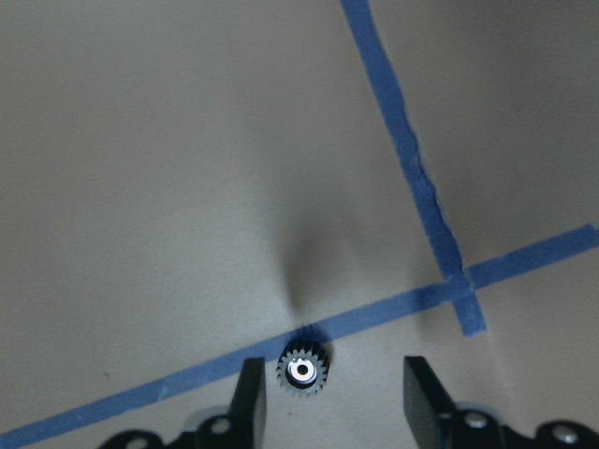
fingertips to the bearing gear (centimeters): 2.7
